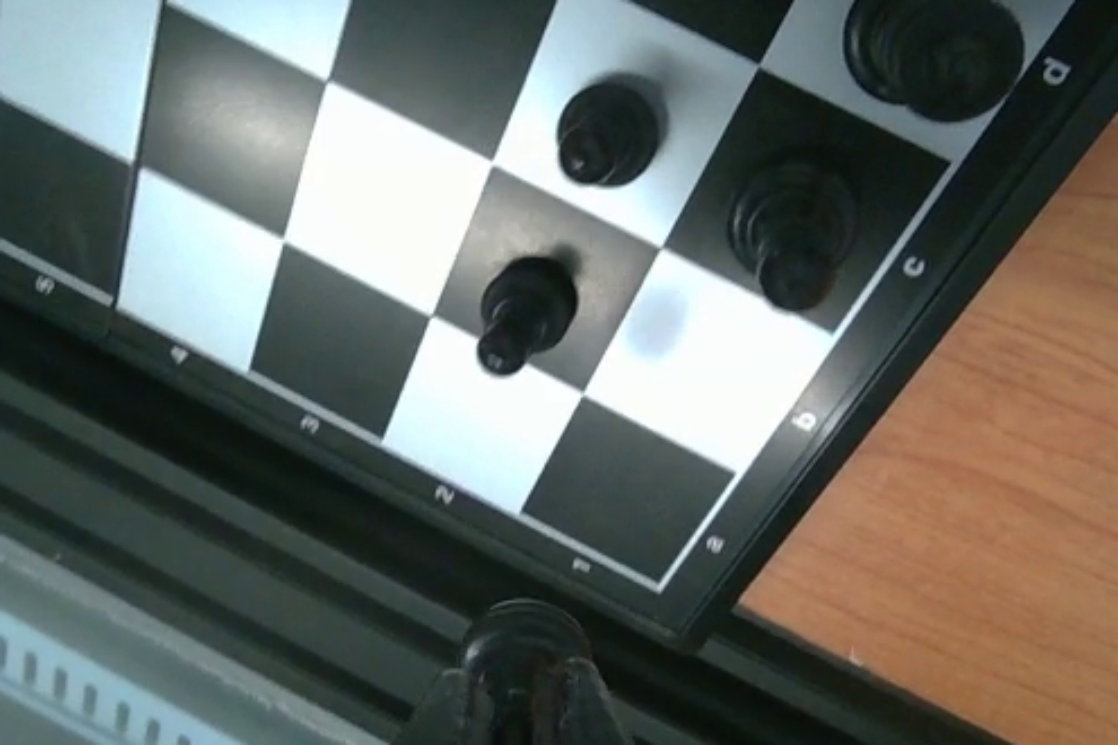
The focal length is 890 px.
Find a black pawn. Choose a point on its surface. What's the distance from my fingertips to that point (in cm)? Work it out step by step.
Where the fingertips would meet: at (519, 713), depth ≈ 9.5 cm
Black pawn: at (531, 301), depth ≈ 14.9 cm
Forward = object depth - fingertip depth = 14.9 - 9.5 = 5.4 cm
Right of the fingertips ≈ 0.3 cm
Down from the fingertips ≈ -5.1 cm
Total distance = sqrt(forward^2 + right^2 + down^2) = sqrt(5.4^2 + 0.3^2 + (-5.1)^2) = 7.4 cm
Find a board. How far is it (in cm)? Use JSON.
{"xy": [229, 109], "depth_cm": 15.8}
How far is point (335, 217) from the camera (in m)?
0.162
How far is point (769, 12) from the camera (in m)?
0.127
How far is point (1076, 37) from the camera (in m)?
0.118
